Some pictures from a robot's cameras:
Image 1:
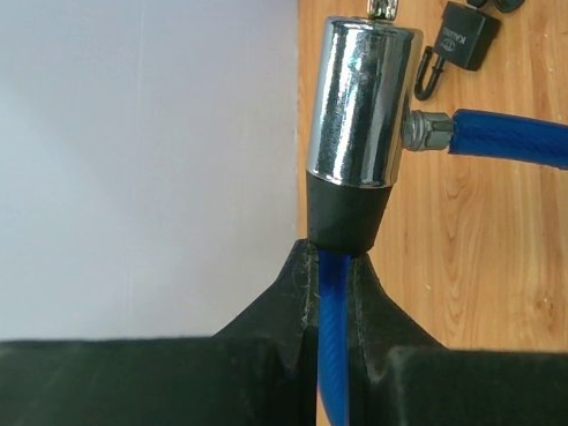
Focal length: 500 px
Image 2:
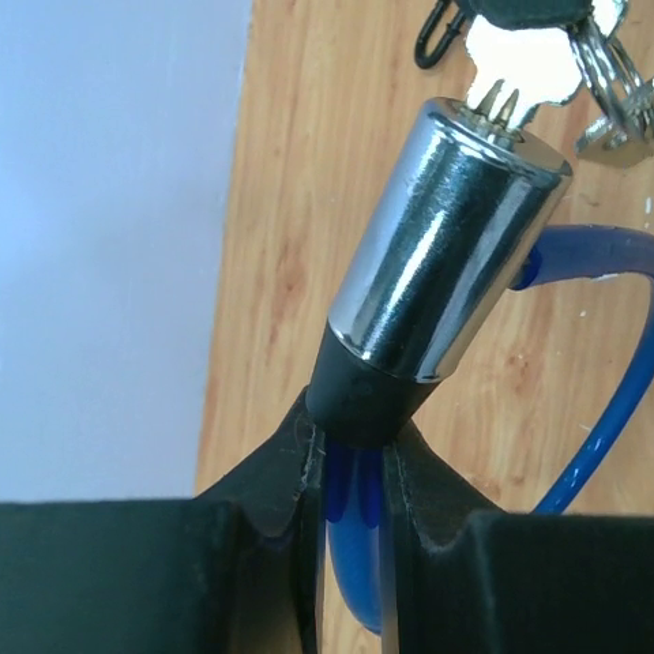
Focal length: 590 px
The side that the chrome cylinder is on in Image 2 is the right.
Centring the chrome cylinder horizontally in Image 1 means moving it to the left.
